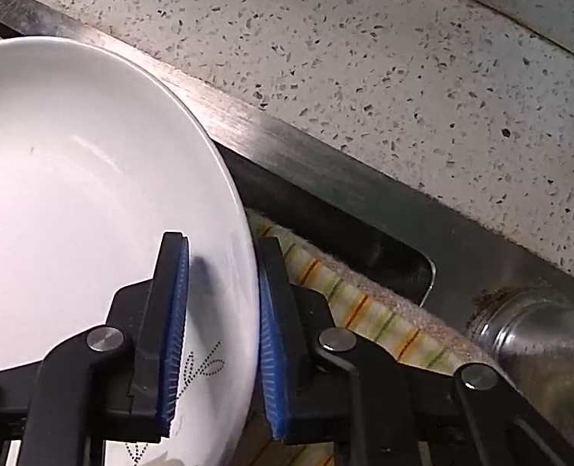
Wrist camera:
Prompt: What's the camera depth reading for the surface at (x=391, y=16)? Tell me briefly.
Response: 0.179 m or so.

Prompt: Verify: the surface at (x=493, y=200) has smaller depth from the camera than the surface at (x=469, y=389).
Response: No

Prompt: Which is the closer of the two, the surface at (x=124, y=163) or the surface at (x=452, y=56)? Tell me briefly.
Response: Closer: the surface at (x=124, y=163)

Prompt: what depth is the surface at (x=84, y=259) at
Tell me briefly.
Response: It's 0.136 m away.

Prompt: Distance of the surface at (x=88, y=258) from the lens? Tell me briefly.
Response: About 0.136 m.

